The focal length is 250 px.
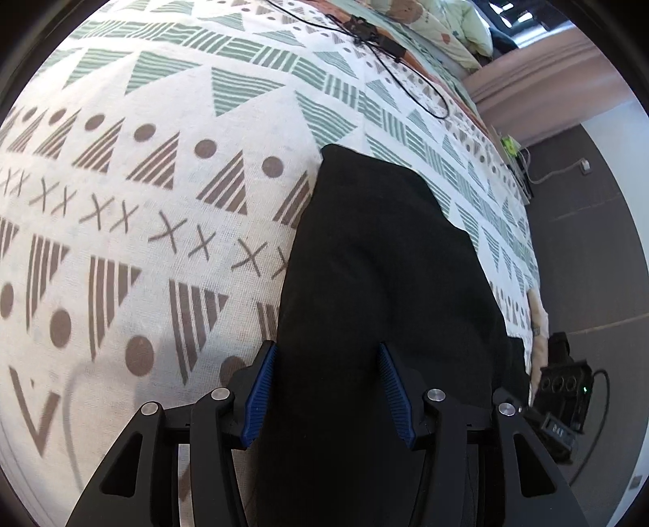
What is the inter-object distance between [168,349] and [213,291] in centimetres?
3.5

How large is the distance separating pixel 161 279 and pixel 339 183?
4.83 inches

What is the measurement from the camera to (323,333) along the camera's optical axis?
11.5cm

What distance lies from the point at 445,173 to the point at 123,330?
379 mm

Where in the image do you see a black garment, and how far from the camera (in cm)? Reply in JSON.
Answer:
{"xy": [377, 260], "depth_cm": 14.8}

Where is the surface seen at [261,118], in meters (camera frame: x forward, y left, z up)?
(0.146, 0.045, 0.115)

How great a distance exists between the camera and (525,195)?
1121 millimetres

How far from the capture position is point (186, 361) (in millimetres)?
93

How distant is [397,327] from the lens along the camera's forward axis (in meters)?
0.146

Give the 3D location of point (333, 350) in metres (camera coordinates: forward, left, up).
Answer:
(0.114, -0.004, -0.033)

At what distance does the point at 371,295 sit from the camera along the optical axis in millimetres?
137

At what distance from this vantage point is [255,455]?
0.322 ft

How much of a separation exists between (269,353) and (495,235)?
0.434 meters

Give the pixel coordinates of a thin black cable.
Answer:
(406, 69)

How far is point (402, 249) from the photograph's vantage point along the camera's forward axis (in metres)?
0.160

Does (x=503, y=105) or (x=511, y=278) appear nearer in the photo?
(x=511, y=278)

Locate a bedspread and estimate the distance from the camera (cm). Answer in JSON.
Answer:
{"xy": [142, 195], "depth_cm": 9.5}

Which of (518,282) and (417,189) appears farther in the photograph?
(518,282)

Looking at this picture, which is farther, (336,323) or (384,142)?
(384,142)

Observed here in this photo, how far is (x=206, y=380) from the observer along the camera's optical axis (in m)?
0.096
